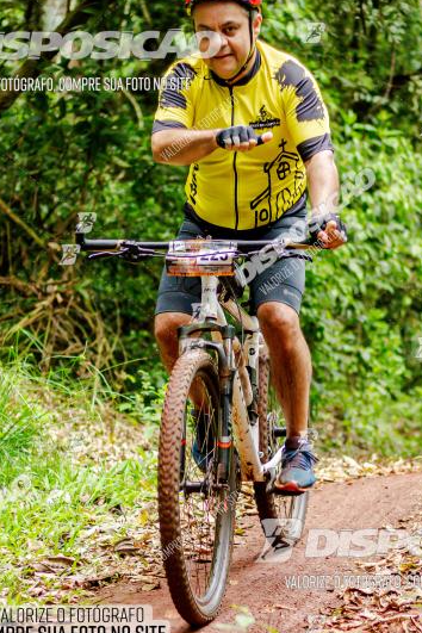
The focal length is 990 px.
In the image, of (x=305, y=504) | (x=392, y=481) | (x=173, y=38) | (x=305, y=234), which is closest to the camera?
(x=305, y=234)

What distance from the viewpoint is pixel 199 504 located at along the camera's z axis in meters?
4.01

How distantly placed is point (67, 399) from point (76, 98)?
2.93 meters

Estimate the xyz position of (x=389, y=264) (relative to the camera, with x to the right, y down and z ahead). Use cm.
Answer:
(179, -53, 991)

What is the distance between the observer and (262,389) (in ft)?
15.7

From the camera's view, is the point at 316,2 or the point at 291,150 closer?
the point at 291,150

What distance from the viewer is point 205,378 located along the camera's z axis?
13.0 feet

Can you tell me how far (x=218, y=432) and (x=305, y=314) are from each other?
17.3 ft

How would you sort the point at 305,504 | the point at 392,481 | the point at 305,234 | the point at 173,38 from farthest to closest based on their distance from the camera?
the point at 173,38, the point at 392,481, the point at 305,504, the point at 305,234

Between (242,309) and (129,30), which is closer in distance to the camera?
(242,309)

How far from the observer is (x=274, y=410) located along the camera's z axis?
5.35 metres

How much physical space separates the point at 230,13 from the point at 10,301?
5209 millimetres

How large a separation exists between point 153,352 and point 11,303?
134 centimetres

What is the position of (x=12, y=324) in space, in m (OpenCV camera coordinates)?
(-1.73, 0.08, 8.74)

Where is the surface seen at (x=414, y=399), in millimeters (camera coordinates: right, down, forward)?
(2425, 993, 11653)

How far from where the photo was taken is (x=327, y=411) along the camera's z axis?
10263mm

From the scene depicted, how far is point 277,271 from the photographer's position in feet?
14.6

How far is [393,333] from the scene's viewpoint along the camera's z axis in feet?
37.0

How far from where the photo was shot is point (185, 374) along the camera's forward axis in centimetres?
364

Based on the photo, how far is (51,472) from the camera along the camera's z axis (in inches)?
231

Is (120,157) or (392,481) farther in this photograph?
(120,157)

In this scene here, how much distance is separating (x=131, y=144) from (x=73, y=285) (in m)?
1.42

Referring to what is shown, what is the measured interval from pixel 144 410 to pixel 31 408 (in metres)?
1.39
